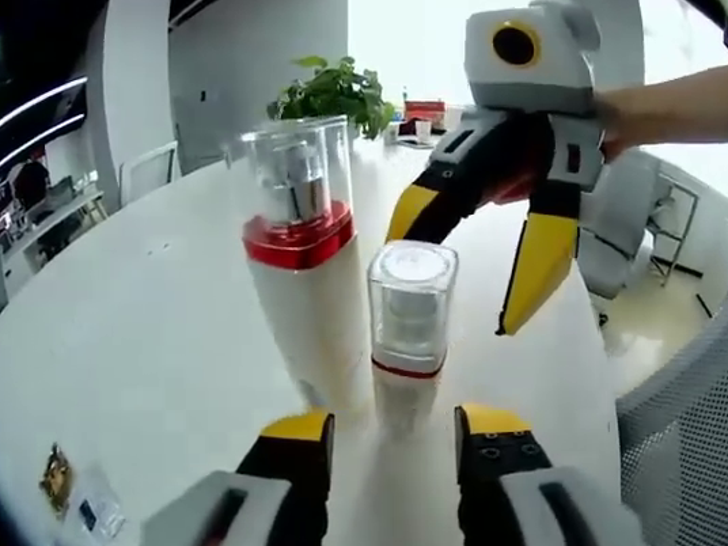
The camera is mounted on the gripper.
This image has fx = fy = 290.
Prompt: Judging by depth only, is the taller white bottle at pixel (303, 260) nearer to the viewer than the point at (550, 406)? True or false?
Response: True

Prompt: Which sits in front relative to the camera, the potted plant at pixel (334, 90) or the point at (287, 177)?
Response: The point at (287, 177)

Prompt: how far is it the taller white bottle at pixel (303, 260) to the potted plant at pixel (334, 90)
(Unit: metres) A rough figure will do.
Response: 0.79 meters

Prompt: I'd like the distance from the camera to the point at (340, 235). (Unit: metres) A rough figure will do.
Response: 0.11 meters

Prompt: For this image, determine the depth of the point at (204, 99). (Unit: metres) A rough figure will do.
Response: 2.43 meters

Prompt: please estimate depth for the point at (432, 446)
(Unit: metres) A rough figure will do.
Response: 0.15 meters

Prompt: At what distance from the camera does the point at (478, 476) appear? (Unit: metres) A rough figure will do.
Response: 0.06 meters

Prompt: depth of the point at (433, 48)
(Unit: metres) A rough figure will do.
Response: 1.67 meters

